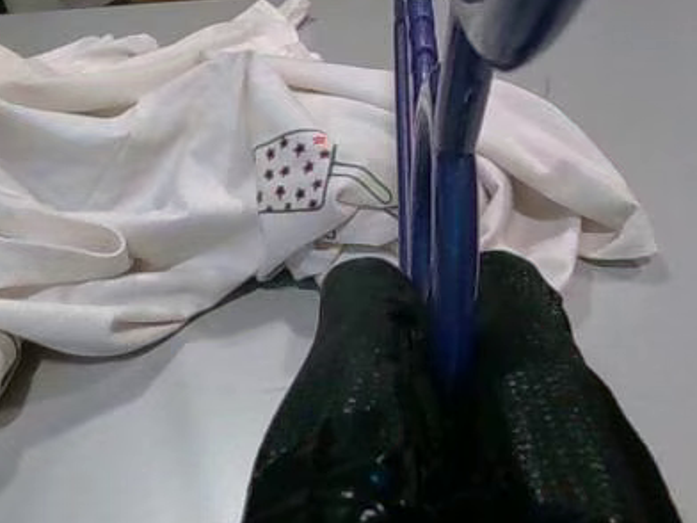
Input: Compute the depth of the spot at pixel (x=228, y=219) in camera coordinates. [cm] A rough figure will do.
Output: Its depth is about 30 cm.
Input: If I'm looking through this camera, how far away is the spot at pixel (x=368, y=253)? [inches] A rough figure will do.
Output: Estimated at 11 in.
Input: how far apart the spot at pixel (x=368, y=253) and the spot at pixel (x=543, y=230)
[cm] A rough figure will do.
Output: Roughly 8 cm.
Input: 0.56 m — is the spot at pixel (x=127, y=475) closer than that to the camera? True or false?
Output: true
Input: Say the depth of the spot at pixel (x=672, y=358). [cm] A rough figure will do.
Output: It's about 25 cm away.
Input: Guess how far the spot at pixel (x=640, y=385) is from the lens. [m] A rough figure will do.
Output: Approximately 0.25 m.
